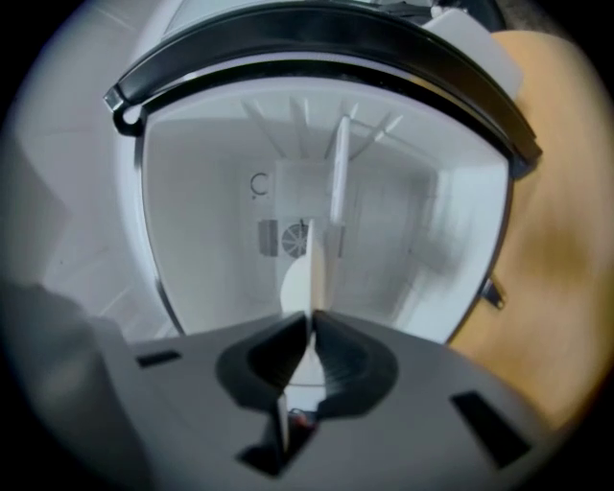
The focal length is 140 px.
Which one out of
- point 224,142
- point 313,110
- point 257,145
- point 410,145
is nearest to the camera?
point 313,110

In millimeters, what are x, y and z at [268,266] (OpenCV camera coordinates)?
(-100, 57, 336)

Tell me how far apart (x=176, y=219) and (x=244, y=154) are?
0.156 meters

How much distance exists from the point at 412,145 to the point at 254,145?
0.200 m

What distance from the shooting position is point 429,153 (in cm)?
13.4

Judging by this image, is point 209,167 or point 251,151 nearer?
point 209,167

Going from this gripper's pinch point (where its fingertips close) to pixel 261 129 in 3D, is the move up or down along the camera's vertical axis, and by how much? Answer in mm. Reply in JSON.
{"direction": "up", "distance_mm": 173}

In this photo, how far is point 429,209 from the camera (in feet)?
0.729

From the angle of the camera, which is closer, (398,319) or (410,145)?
(410,145)

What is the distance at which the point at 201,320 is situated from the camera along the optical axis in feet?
0.569

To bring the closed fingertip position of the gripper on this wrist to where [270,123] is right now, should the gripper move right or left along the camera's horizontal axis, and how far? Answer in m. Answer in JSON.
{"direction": "left", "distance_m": 0.032}

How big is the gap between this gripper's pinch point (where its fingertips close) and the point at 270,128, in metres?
0.177

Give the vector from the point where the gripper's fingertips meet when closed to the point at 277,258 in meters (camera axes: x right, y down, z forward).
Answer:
(-0.068, -0.016, 0.223)

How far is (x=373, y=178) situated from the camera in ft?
0.885

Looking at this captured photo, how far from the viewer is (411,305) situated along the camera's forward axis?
256mm

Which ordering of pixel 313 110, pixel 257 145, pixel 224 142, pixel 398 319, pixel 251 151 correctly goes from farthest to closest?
pixel 398 319, pixel 251 151, pixel 257 145, pixel 224 142, pixel 313 110

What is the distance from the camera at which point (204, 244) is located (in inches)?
7.39

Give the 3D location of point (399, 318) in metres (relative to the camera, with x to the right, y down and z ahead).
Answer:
(0.209, 0.178, 0.282)

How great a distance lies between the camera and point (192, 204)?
0.512ft

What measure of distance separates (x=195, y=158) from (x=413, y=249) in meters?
0.408

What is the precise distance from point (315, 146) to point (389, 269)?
0.321 meters

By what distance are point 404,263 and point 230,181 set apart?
0.402m

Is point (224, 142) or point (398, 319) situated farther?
point (398, 319)

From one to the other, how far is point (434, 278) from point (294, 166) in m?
0.337

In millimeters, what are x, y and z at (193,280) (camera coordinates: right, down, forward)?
(-160, 52, 164)

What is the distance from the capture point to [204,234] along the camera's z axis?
0.613ft

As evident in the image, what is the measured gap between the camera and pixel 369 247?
31.8cm
